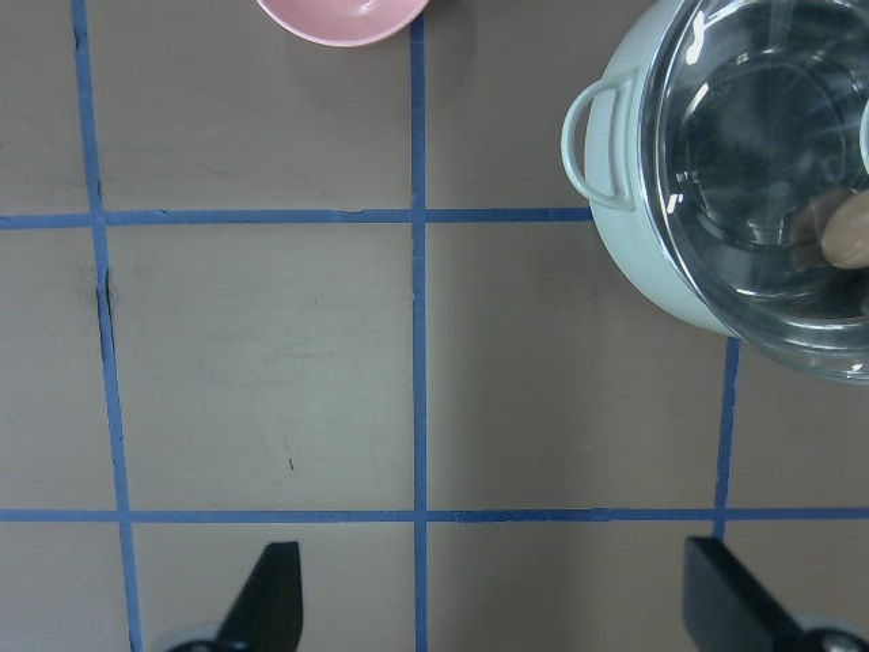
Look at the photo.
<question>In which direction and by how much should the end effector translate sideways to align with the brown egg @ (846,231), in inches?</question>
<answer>right: 9.7</answer>
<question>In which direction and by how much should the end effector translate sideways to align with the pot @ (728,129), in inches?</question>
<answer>right: 7.0</answer>
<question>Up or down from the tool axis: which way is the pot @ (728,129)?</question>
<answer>up</answer>
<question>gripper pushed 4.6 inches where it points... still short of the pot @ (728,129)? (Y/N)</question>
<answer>Y</answer>
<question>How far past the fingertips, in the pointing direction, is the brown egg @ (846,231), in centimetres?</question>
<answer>24.7</answer>
